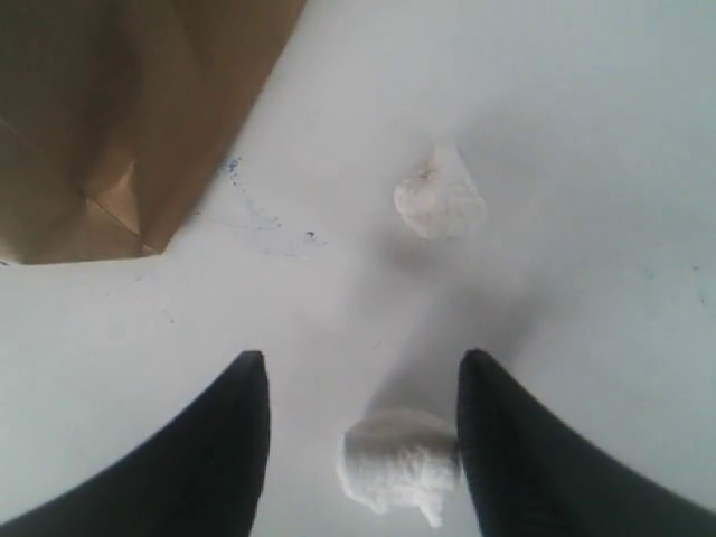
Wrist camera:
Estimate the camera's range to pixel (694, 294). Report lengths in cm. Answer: Pixel (694, 294) sits about 15.4cm away.
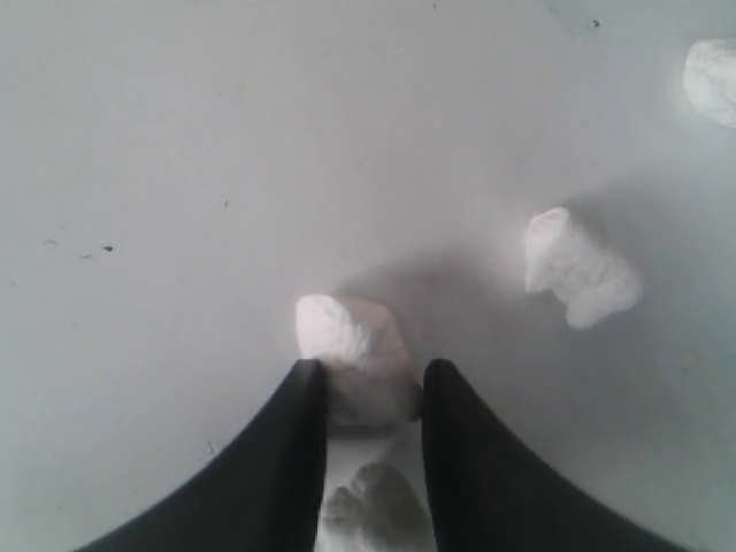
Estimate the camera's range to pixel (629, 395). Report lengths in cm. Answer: Pixel (629, 395) sits about 14.5cm away.
